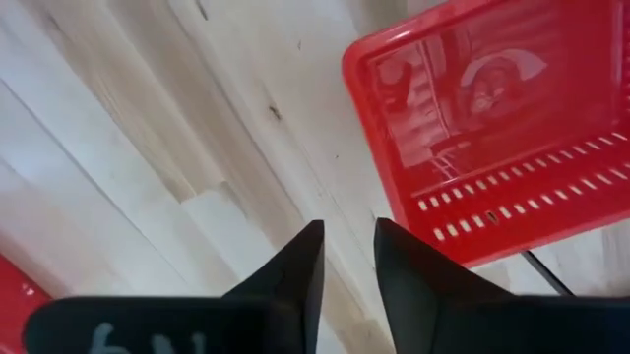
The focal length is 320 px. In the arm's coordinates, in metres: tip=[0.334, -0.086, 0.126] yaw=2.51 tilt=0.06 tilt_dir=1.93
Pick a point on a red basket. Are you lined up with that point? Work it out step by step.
Red basket: at (493, 128)
Going straight down, the gripper lands at: (325, 131)
Error right in the image ≈ 0.111 m
Error up in the image ≈ 0.008 m
Image right, in the arm's axes = (cos(yaw), sin(yaw)) = (cos(2.51), sin(2.51)) = (-0.807, 0.590)
Image up, in the arm's axes = (-sin(yaw), cos(yaw)) = (-0.590, -0.807)
Move = error right × image right + error up × image up = 0.111 × (-0.807, 0.590) + 0.008 × (-0.590, -0.807) = (-0.094, 0.059) m
Target = tip + move = (0.334, -0.086) + (-0.094, 0.059) = (0.240, -0.027) m
Length of the move = √((-0.094)² + 0.059²) = 0.111 m
Lined up (within 0.02 m)? 0.111 ≥ 0.02, so no
